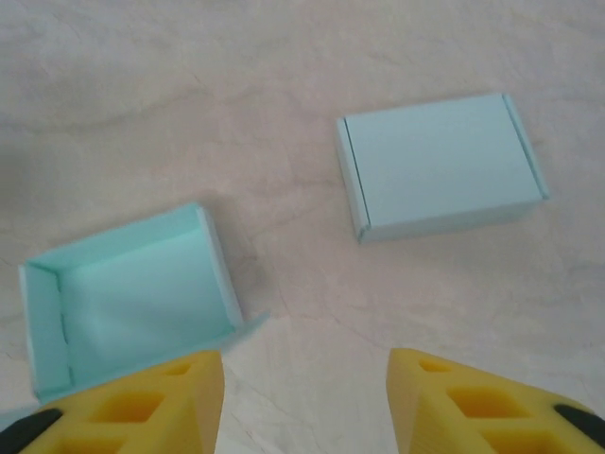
The distance from the camera to point x=228, y=415 is 29.1cm.
Point x=469, y=299 appears at a camera distance of 31.3cm.
Along the camera's viewing axis, point x=257, y=429 is 28.7cm out.
The range from the camera to point x=482, y=93 is 37.4cm.
In the depth comparison of point x=304, y=67 and point x=447, y=285, the closer one is point x=447, y=285.
